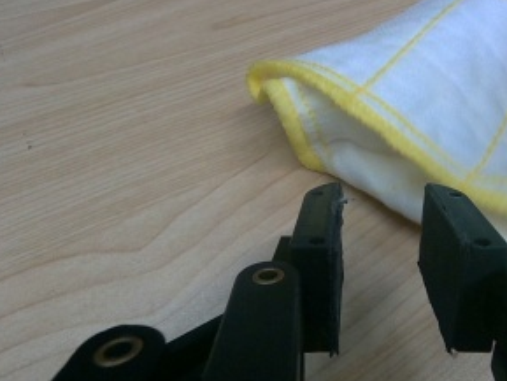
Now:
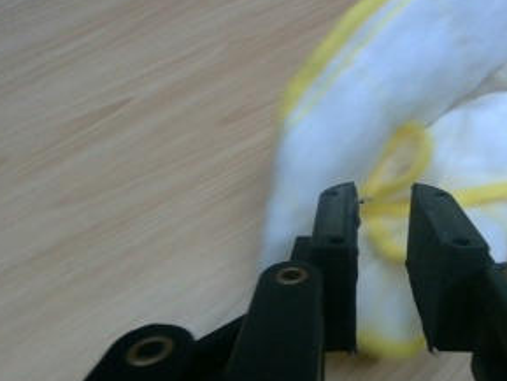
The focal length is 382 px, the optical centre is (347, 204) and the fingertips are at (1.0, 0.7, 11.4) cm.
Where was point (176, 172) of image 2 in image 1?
[160, 68]
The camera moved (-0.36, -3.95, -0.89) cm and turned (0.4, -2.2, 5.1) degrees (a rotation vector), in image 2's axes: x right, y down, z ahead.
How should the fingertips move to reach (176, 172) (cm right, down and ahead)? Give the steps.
Match in image 1: (160, 68)
Lens distortion: small
With the camera's turn undone = (160, 68) rotated by (-0.4, 2.2, -5.1) degrees = (167, 90)
Parallax in y = 90 - 172 = -82 px
Pixels from centre = 90 - 204 = -114 px
Depth = (focal length × move down - pixels from centre × move ahead) / parallax = (382 × (-3.95) - (-114) × (-0.89)) / (-82) = (-1508.9 - 101.46) / (-82) = -1610.36 / (-82) = 19.6 cm
Right of the camera = (x - centre x) × depth / focal length = (176 - 347) × 19.6 / 382 = -8.8 cm
Down from the camera = (y - centre y) × depth / focal length = (172 - 204) × 19.6 / 382 = -1.6 cm
From the fingertips = (right, down, depth) - fingertips = (-8.8, -1.6, 19.6) - (1.0, 0.7, 11.4) = (-9.8, -2.3, 8.2) cm
Between the fingers? no
